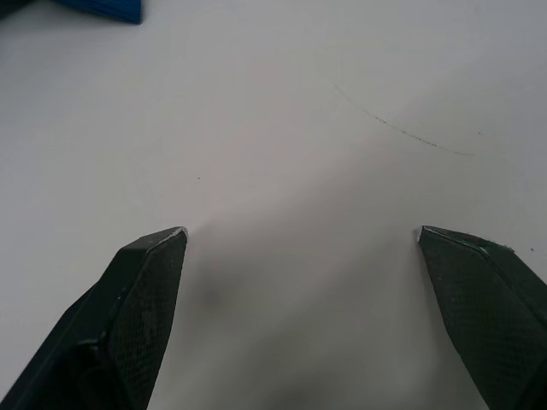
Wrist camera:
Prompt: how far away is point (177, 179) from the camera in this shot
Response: 11.8 cm

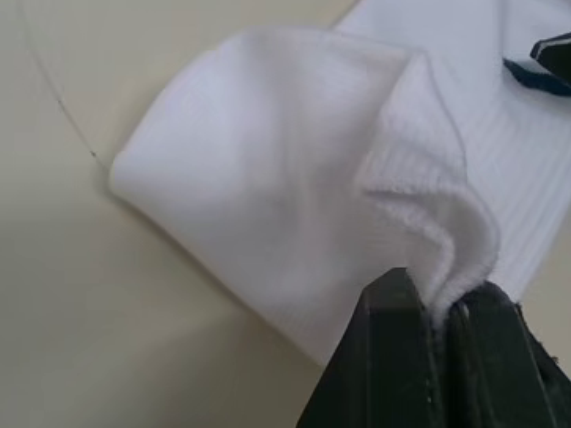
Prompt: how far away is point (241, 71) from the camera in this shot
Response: 12.8 cm

